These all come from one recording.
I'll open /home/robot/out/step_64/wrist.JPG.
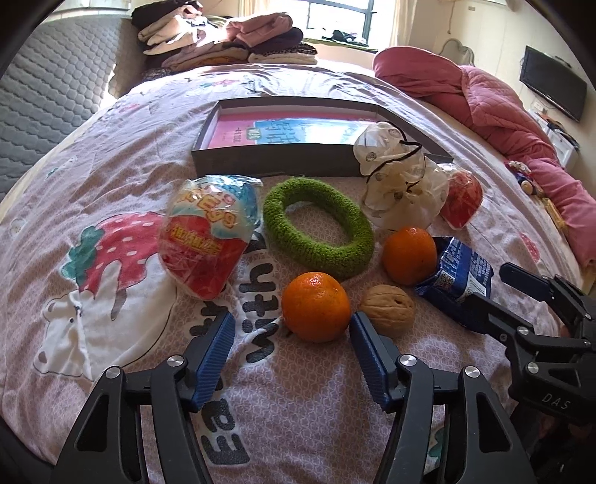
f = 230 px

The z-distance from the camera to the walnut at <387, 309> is 11.3cm.
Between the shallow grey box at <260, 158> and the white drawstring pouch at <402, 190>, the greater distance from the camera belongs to the shallow grey box.
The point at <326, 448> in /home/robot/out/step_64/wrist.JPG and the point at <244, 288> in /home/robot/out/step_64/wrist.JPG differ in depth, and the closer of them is the point at <326, 448> in /home/robot/out/step_64/wrist.JPG.
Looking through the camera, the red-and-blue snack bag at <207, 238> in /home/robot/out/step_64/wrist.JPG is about 10.8cm away.
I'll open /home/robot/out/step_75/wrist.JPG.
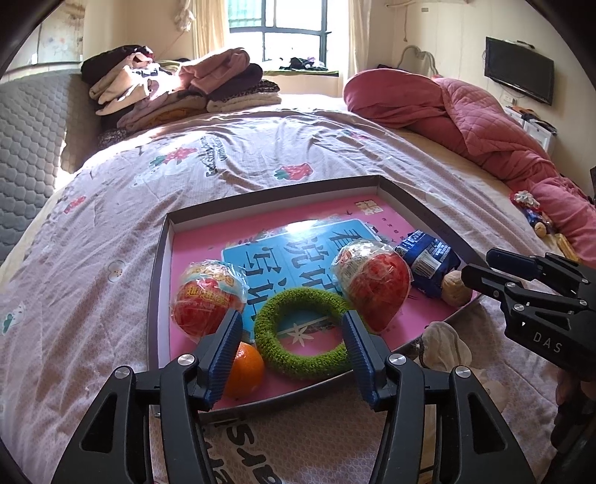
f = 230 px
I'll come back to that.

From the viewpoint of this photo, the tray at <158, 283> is 18.0cm away.
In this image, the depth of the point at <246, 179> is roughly 35.6cm.
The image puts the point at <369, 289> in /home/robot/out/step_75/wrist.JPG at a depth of 14.8cm.
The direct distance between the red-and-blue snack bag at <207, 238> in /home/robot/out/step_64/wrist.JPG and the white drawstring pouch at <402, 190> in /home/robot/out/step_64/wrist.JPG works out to 12.8cm.
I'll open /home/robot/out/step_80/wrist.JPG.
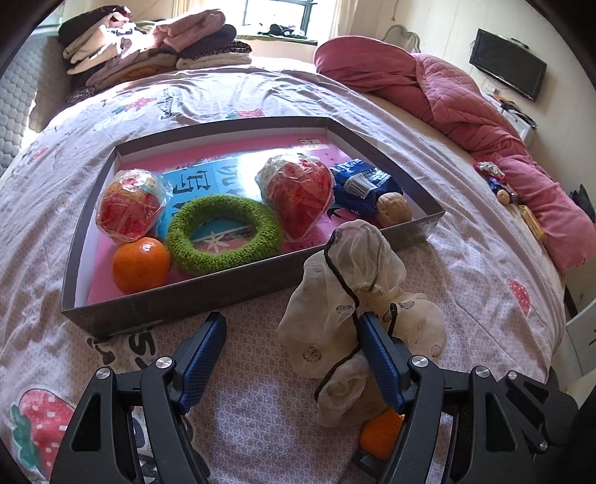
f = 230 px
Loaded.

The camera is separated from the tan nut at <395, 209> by 16.8cm.
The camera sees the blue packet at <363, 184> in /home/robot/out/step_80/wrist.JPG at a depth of 18.3cm.
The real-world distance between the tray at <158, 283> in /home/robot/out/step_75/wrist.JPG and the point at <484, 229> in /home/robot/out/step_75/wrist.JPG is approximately 42.6cm.
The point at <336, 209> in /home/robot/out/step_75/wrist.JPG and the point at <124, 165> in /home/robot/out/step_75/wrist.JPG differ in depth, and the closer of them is the point at <336, 209> in /home/robot/out/step_75/wrist.JPG.
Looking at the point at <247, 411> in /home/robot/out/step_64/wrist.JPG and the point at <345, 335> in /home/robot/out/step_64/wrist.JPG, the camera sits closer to the point at <247, 411> in /home/robot/out/step_64/wrist.JPG.
